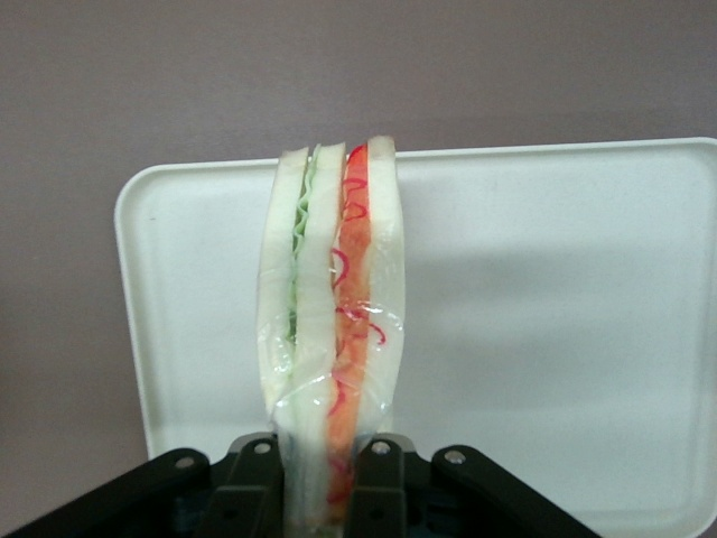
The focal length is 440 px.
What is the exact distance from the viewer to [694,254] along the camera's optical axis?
26.8cm

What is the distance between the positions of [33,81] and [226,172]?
12.9cm

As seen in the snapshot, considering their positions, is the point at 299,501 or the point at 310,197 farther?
the point at 310,197

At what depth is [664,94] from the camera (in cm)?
25.4

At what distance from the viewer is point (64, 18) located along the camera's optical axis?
257mm

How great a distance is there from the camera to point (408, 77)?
0.842ft

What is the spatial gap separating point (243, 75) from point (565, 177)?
204mm

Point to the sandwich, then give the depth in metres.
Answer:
[332,326], 0.125 metres

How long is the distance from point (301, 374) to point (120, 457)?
0.853 ft

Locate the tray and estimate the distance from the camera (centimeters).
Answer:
(560, 335), 27.9 centimeters

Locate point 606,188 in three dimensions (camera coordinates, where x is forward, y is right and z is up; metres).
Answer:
(0.263, 0.149, 0.052)

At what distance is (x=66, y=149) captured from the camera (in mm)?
270

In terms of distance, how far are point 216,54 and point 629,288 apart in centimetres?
29.2

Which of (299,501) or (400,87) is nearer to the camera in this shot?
(299,501)

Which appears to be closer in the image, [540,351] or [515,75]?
[515,75]

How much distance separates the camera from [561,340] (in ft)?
0.918

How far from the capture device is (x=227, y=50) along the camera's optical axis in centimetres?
25.7

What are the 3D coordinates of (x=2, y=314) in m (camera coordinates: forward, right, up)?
(0.290, -0.241, -0.026)

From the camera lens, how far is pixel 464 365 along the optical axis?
0.285 meters
